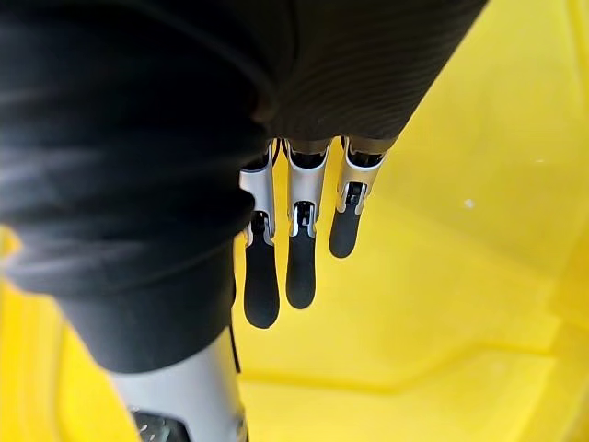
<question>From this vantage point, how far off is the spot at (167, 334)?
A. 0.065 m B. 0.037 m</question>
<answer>A</answer>
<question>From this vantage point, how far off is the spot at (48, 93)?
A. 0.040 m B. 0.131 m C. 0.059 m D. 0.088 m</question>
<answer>A</answer>
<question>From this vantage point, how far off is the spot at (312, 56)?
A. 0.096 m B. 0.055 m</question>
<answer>B</answer>
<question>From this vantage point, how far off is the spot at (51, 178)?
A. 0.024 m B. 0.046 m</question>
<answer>B</answer>
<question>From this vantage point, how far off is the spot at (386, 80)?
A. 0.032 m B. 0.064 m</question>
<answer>B</answer>
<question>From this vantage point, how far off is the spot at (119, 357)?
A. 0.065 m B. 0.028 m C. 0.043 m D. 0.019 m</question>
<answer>A</answer>
